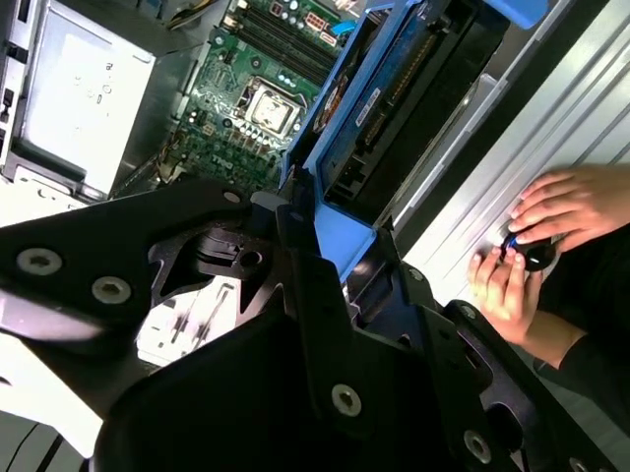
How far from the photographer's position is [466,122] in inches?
12.24

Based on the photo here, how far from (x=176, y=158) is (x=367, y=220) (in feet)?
1.26

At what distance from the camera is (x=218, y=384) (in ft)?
0.21

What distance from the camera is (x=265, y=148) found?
18.32 inches

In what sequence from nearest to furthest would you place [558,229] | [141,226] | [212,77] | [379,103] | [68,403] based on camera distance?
[68,403]
[141,226]
[379,103]
[212,77]
[558,229]

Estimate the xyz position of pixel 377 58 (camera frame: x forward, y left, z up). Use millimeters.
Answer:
(140, -23, 63)

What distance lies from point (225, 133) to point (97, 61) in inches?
7.10

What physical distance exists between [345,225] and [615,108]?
507mm

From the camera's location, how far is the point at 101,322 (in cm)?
6.1

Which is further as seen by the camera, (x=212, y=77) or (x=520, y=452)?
(x=212, y=77)

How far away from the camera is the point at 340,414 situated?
0.06 m

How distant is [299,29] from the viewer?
0.40 meters

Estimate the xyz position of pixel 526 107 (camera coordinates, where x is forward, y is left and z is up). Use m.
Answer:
(0.465, -0.256, 0.153)

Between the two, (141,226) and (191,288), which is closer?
(141,226)

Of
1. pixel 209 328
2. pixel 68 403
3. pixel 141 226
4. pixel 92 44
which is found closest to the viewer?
pixel 68 403

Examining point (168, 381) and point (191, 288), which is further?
point (191, 288)

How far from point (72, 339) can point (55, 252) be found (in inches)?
0.63

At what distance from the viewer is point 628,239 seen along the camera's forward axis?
64.7 centimetres

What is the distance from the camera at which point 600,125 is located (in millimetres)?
475

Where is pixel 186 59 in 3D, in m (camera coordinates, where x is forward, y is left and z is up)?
(0.387, 0.127, 0.175)

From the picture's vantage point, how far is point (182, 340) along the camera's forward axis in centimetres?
61.3

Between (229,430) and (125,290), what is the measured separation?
0.03 m

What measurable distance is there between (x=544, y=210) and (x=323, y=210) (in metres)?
0.45
